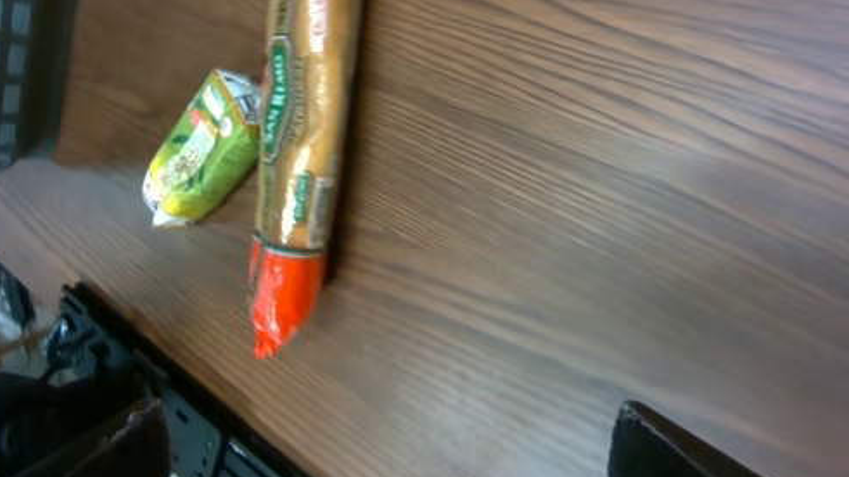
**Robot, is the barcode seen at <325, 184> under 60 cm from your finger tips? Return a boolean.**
True

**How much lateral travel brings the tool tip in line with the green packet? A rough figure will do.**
13 cm to the left.

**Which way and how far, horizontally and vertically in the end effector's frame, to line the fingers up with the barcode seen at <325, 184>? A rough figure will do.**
4 cm to the left / 5 cm down.

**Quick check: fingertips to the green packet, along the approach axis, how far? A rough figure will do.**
32 cm.

